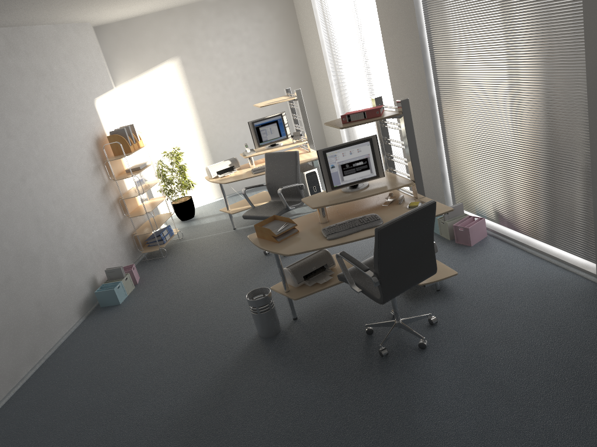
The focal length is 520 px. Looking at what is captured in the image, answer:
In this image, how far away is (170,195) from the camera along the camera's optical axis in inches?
328

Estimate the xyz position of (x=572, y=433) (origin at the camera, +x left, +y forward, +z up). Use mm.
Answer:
(-1434, 2702, -1098)

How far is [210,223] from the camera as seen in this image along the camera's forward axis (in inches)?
295

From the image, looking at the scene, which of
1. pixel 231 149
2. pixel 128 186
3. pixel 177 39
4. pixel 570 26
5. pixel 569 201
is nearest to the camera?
pixel 570 26

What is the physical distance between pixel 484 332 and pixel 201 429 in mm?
2066

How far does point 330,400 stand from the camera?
11.1ft

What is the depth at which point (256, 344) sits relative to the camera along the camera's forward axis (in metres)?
4.23

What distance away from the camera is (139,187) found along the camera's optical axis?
21.7 feet

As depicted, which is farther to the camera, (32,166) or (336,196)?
(32,166)

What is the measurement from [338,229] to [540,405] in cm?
185

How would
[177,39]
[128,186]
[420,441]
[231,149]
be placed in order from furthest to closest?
[231,149]
[177,39]
[128,186]
[420,441]

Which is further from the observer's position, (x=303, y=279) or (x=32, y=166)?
(x=32, y=166)

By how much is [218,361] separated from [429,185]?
3.16 metres

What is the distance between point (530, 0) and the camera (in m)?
3.69

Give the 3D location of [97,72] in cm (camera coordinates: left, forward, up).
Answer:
(257, 663, 194)

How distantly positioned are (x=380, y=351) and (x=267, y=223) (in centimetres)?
148

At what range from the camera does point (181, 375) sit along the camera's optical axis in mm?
4086

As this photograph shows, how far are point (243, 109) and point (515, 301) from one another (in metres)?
5.64

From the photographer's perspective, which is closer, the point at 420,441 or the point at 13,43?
the point at 420,441

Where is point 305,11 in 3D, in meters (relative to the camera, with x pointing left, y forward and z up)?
(-0.10, 7.77, 3.19)

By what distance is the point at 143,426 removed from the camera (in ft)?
11.9

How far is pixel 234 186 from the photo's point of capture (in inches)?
339

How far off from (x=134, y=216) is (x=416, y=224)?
13.9 ft
